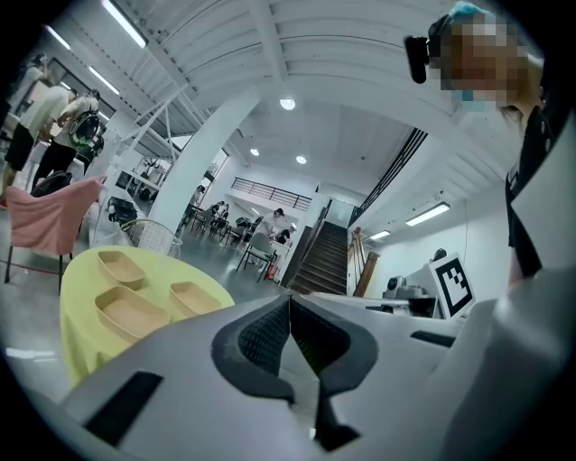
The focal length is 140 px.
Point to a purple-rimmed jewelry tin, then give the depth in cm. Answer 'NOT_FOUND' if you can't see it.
NOT_FOUND
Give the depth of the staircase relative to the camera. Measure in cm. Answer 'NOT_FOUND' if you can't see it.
Somewhere near 358 centimeters.
